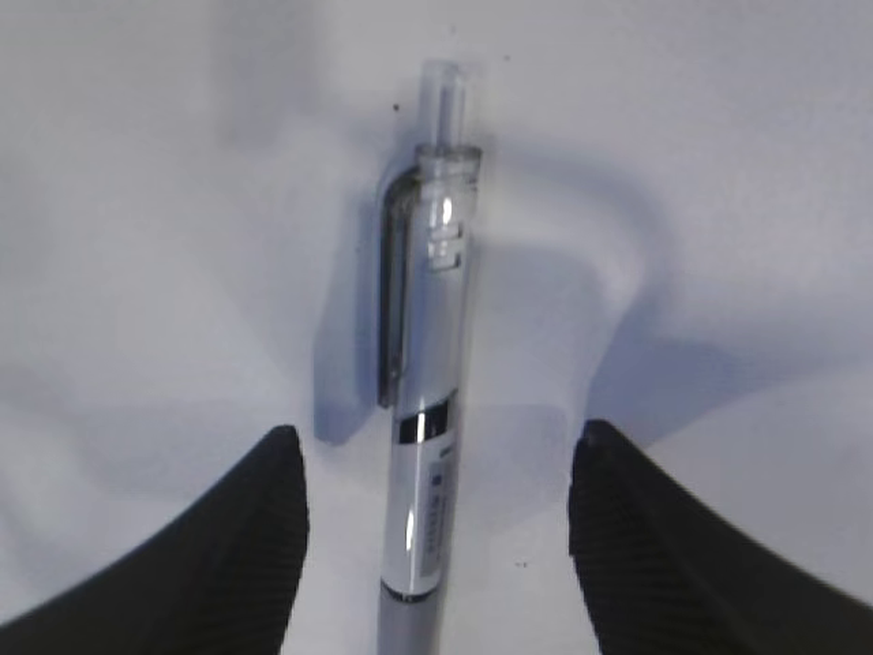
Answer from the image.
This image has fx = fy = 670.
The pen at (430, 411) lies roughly 0.8 cm from the fingertips.
